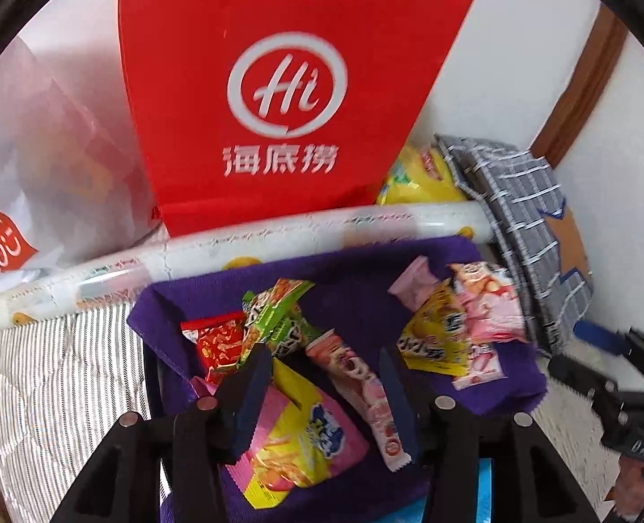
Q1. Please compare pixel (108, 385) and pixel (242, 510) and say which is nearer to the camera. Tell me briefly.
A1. Pixel (242, 510).

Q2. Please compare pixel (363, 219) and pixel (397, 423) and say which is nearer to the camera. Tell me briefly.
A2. Pixel (397, 423).

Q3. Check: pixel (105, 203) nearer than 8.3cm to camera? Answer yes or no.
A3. no

